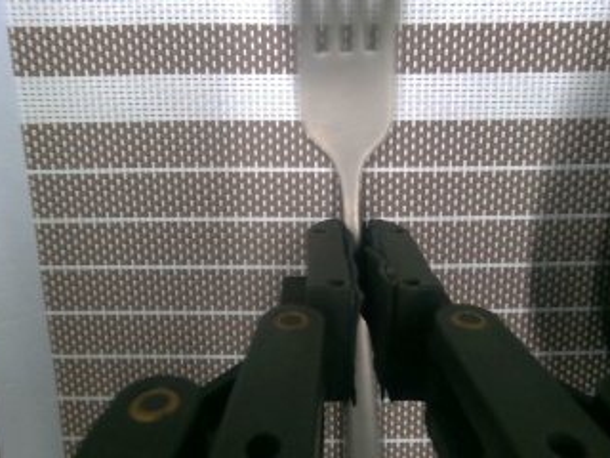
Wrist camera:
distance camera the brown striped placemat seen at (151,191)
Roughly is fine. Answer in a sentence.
The brown striped placemat seen at (151,191) is at a depth of 11 cm.
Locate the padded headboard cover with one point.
I can't tell, because I don't see any padded headboard cover.
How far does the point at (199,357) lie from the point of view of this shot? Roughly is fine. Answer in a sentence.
The camera's distance to the point at (199,357) comes out to 12 cm.
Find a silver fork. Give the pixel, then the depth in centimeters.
(347,94), 10 cm
